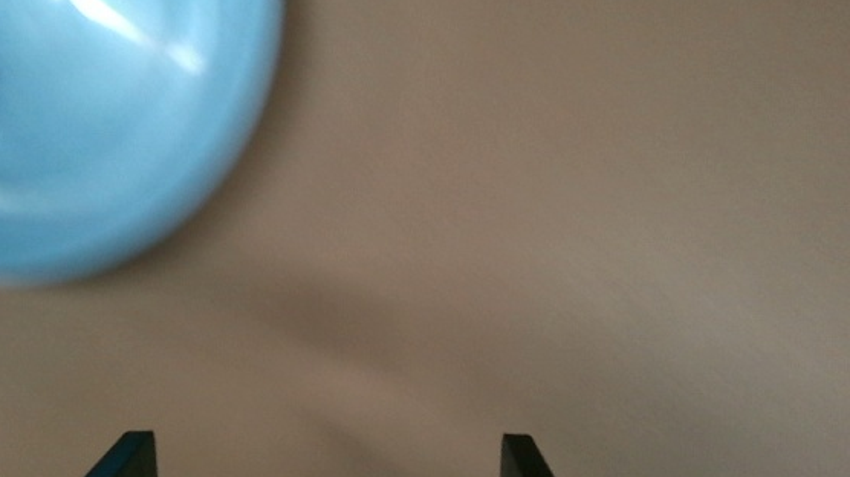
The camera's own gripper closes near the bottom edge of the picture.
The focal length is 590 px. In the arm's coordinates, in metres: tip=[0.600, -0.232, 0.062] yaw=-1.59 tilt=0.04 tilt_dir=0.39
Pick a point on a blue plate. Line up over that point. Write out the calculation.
Blue plate: at (100, 98)
Spot straight below the gripper: (342, 394)
Error right in the picture ≈ -0.087 m
Error up in the picture ≈ 0.115 m
Picture right, in the arm's axes = (cos(yaw), sin(yaw)) = (cos(-1.59), sin(-1.59)) = (-0.019, -1.000)
Picture up, in the arm's axes = (-sin(yaw), cos(yaw)) = (1.000, -0.019)
Move = error right × picture right + error up × picture up = -0.087 × (-0.019, -1.000) + 0.115 × (1.000, -0.019) = (0.117, 0.085) m
Target = tip + move = (0.600, -0.232) + (0.117, 0.085) = (0.717, -0.147) m
Length of the move = √(0.117² + 0.085²) = 0.145 m
Lined up before moving (within 0.02 m)? 0.145 ≥ 0.02, so no
